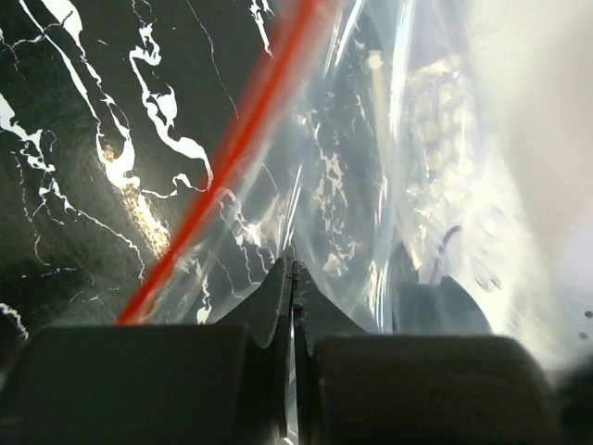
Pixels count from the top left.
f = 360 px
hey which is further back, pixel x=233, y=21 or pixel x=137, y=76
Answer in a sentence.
Of the pair pixel x=233, y=21 and pixel x=137, y=76, the one farther out is pixel x=233, y=21.
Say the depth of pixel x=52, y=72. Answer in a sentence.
The estimated depth of pixel x=52, y=72 from the camera is 16.5cm.
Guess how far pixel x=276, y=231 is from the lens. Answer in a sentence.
The photo places pixel x=276, y=231 at a depth of 28.6cm.
